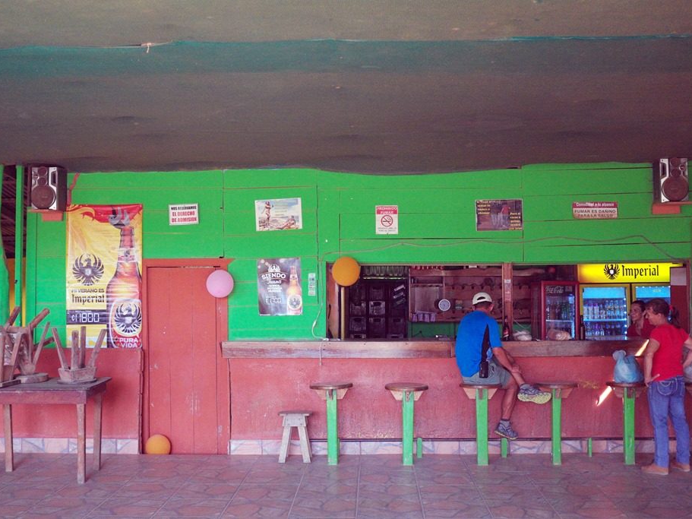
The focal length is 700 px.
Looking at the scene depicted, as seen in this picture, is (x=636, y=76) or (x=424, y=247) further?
(x=424, y=247)

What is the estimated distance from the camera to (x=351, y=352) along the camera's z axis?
736 centimetres

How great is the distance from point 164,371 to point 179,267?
1131mm

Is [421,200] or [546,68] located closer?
[546,68]

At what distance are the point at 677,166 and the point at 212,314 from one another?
515cm

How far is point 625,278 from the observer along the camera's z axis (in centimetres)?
1093

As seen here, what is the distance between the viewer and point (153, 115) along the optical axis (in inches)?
218

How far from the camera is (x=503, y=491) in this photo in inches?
235

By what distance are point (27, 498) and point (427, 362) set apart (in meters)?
3.96

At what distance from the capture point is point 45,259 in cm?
765

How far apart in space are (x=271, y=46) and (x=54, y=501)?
412 cm

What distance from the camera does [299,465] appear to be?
691cm

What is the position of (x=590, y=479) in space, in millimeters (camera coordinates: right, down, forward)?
(2197, 1972, 6339)

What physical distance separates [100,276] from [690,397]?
6.36m

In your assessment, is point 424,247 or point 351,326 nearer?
point 424,247

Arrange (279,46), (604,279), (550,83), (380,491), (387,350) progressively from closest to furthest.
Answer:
(279,46)
(550,83)
(380,491)
(387,350)
(604,279)

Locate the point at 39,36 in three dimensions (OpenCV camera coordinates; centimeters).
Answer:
(-170, -124, 388)

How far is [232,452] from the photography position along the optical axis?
7.39 m

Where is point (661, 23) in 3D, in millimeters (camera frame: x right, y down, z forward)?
(1694, -1270, 3797)

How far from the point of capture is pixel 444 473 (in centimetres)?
657

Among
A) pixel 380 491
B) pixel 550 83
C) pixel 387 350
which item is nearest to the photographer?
pixel 550 83

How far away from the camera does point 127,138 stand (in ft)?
20.6

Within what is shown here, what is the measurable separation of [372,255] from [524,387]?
2.07 metres
